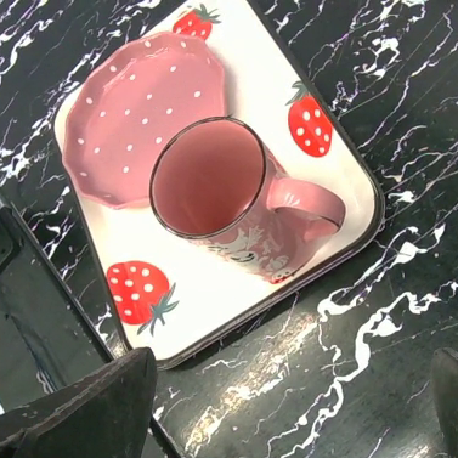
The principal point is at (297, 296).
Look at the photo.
Prompt: Find the cup in the camera frame (x right, y down, z forward) and report its coordinates in cm.
Response: (-5.6, -7.8, 36.3)

